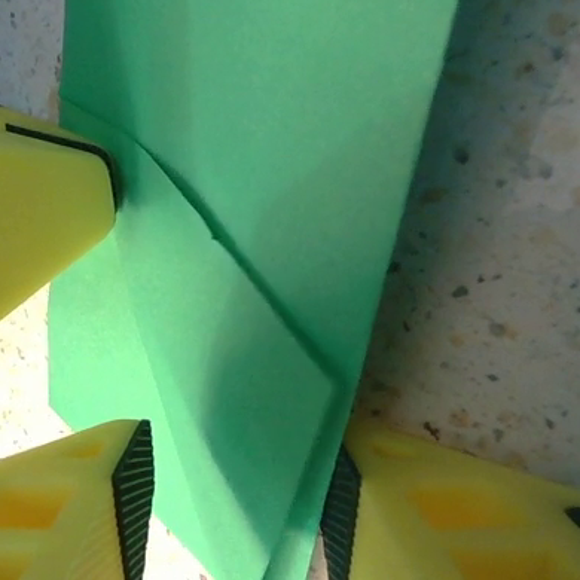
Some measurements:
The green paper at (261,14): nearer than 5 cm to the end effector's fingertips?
No
